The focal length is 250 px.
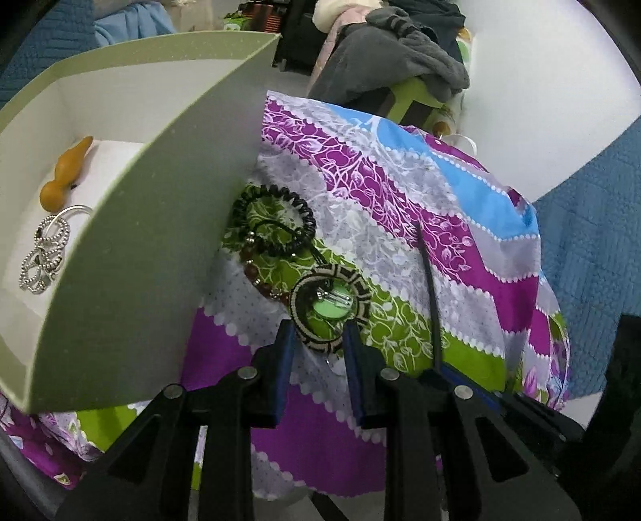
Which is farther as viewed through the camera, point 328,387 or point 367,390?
point 328,387

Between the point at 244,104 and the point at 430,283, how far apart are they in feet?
0.60

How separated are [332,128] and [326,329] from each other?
189mm

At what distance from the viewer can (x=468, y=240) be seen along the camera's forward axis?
0.20 meters

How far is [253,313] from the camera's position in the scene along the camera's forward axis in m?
0.13

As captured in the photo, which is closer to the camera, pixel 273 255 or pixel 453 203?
pixel 273 255

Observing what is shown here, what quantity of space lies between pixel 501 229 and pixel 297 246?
0.28 metres

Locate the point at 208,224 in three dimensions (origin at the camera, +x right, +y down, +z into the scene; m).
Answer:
(-0.050, -0.018, 0.105)

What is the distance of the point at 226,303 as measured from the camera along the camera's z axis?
130mm

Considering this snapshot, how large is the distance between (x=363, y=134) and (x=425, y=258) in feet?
0.49

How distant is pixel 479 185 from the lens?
260 millimetres

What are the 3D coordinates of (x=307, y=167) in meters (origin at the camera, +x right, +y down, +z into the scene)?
(-0.008, -0.077, 0.186)

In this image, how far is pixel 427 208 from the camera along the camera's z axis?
0.23 metres

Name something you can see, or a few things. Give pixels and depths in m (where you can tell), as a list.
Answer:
- pale green box (132,256): 0.046 m
- silver bead bracelet (44,256)
- red bead bracelet (251,270)
- woven black-and-cream bangle (330,306)
- black coil bracelet (277,224)
- orange gourd charm (64,176)

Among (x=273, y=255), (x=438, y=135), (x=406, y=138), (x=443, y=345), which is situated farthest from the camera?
(x=438, y=135)

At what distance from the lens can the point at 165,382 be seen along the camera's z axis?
0.281 feet

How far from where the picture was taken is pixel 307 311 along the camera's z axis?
0.14m

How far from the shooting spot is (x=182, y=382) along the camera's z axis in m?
0.11
